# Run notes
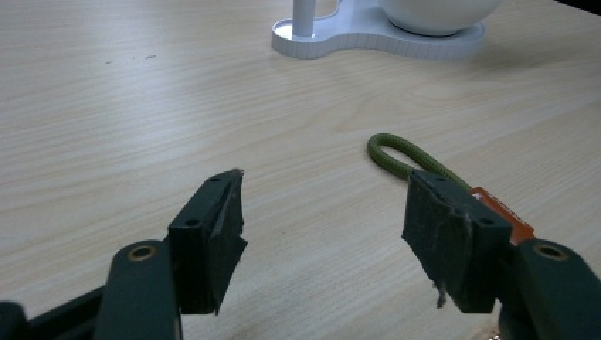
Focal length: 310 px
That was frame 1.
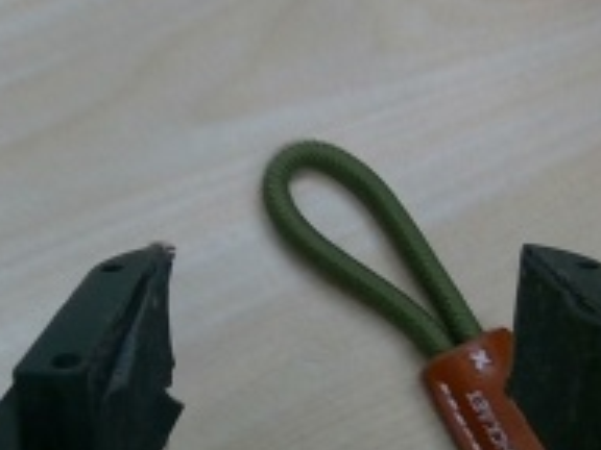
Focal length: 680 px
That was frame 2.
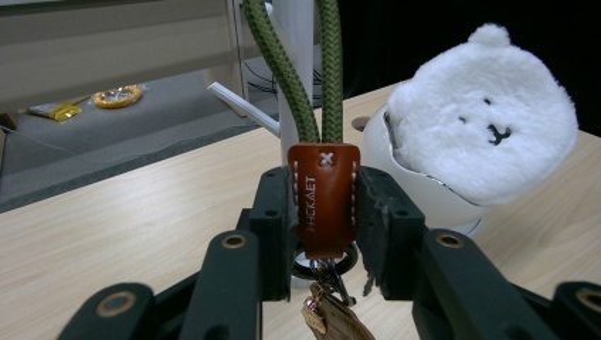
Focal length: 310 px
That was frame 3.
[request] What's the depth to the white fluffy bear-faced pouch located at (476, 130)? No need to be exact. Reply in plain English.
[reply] Somewhere near 24 centimeters.
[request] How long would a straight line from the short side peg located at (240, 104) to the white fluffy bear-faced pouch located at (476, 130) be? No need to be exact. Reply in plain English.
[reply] Around 19 centimeters, point to point.
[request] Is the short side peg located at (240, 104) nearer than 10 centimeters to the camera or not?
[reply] No
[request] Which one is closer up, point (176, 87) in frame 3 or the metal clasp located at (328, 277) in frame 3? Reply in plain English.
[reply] The metal clasp located at (328, 277) in frame 3 is the nearer one.
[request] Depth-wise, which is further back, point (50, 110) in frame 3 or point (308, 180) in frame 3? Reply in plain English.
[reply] Point (50, 110) in frame 3 is further.
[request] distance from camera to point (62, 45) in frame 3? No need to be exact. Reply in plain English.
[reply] The camera is 117 centimeters from point (62, 45) in frame 3.
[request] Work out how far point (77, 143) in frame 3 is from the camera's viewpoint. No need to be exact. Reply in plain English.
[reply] Somewhere near 158 centimeters.
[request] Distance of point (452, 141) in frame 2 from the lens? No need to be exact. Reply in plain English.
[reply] Its depth is about 19 centimeters.
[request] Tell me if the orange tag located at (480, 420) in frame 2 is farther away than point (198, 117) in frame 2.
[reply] No
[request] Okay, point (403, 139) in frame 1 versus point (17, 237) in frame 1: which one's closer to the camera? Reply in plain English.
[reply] Looks like point (17, 237) in frame 1.
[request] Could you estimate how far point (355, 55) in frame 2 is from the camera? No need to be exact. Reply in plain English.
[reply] Roughly 19 centimeters from the viewpoint.
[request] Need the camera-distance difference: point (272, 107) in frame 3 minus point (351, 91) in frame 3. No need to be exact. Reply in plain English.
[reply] The gap is 33 centimeters.
